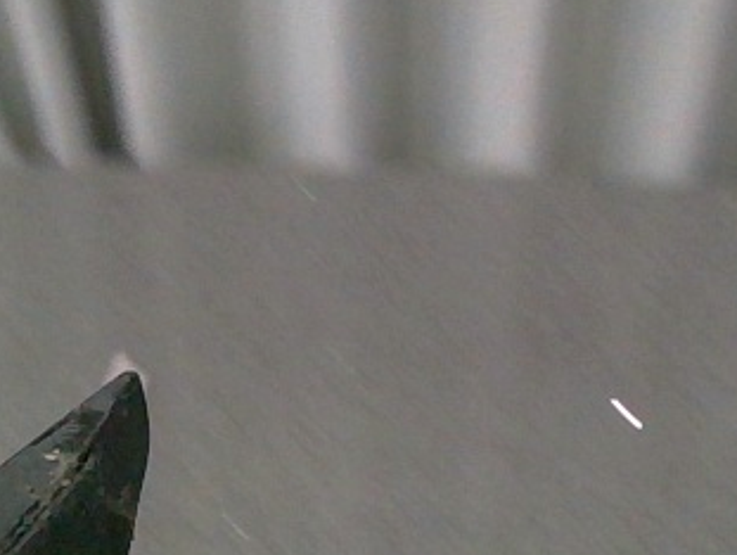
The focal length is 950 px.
* **more distant of the surface at (55, 326) / the surface at (558, 62):** The surface at (558, 62).
* **the surface at (394, 32) distance to camera:** 652 mm.
* **depth order the surface at (238, 416) vs the surface at (584, 278) - farther:** The surface at (584, 278).
